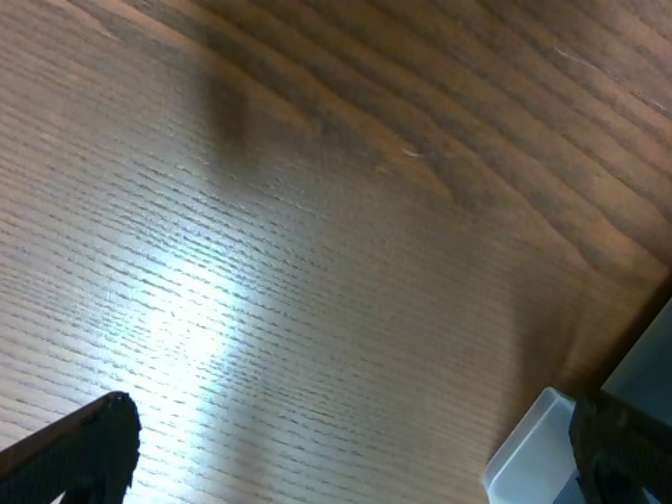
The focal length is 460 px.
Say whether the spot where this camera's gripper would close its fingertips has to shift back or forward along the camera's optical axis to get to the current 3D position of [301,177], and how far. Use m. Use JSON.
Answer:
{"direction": "forward", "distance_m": 0.081}

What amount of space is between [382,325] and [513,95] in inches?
4.24

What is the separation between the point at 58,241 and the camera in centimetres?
17.1

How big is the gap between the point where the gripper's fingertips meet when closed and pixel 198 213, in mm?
107

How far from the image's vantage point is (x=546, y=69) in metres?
0.18

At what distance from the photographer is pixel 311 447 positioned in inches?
8.33

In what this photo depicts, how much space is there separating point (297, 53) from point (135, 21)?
5.5 centimetres

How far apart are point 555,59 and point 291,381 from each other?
0.17m

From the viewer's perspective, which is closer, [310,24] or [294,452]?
[310,24]

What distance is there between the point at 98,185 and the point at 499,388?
0.638 ft

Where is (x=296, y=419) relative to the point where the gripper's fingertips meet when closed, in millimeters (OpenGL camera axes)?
(-19, -42, -111)

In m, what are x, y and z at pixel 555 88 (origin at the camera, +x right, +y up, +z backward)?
(0.087, 0.065, -0.178)

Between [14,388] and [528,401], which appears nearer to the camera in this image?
[14,388]

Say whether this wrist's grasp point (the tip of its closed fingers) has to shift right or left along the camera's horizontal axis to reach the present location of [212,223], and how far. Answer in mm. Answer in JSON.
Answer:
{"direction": "left", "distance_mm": 49}

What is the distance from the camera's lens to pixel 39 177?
0.16 meters

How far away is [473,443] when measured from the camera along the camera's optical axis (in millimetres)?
224

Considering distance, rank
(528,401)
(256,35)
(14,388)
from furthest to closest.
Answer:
(528,401), (14,388), (256,35)

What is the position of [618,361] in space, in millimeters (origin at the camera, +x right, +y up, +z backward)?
(140, -55, -221)

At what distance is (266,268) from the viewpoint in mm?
184

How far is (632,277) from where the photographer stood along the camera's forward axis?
8.21 inches

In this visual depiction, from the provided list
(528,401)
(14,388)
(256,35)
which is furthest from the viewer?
(528,401)

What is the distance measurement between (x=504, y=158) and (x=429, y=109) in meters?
0.04

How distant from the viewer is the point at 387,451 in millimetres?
218

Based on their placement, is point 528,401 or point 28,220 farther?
point 528,401

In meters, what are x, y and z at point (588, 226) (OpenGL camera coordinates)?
(0.112, 0.011, -0.198)

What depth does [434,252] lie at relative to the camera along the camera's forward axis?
0.629ft

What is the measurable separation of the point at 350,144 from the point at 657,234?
0.486 feet
